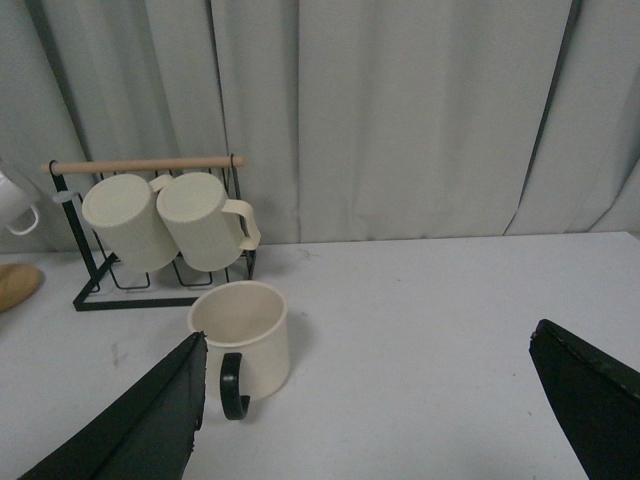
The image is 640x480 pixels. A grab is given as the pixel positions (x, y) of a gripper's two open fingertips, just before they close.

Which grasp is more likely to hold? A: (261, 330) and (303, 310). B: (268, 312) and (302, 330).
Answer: A

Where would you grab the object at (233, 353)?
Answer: [[205, 357], [292, 321]]

